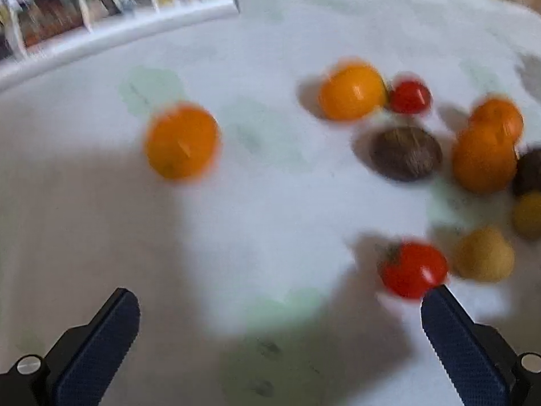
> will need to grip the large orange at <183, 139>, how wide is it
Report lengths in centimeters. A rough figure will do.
~4 cm
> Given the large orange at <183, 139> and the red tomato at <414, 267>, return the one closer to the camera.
the red tomato
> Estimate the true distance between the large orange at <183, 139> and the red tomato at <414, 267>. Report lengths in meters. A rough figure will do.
~0.11 m
